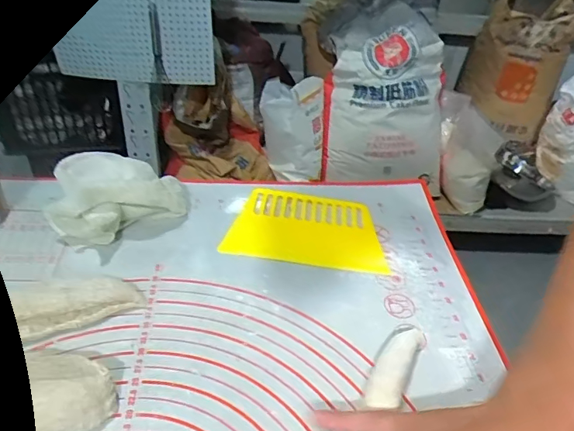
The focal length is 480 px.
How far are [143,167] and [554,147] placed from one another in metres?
1.508

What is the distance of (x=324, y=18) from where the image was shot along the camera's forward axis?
1.396 m

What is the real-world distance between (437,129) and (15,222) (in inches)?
51.92

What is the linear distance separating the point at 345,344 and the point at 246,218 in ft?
0.564

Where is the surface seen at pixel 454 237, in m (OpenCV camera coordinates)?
(0.549, 0.073, 1.578)

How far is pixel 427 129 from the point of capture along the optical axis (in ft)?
4.894

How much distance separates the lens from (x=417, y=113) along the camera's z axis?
1.416 m

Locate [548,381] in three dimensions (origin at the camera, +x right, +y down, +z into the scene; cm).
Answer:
(16.4, 10.4, 30.1)

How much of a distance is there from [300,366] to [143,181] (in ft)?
0.726

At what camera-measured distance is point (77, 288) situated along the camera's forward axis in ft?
1.249

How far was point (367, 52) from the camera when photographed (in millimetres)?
1314

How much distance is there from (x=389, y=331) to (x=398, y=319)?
0.055 feet

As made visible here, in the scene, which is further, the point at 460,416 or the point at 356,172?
the point at 356,172

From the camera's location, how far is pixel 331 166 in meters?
1.445

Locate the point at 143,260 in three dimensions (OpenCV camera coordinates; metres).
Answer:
(-0.132, 0.042, 0.445)

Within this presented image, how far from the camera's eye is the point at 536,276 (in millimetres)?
1883

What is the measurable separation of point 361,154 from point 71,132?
870 mm

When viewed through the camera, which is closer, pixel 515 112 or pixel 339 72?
pixel 339 72

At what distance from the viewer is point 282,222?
49.8 cm

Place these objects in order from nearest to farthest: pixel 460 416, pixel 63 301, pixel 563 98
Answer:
pixel 460 416 < pixel 63 301 < pixel 563 98

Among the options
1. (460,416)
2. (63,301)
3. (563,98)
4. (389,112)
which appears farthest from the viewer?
(563,98)

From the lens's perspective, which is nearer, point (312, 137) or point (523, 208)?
point (312, 137)

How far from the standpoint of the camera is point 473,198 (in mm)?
1523
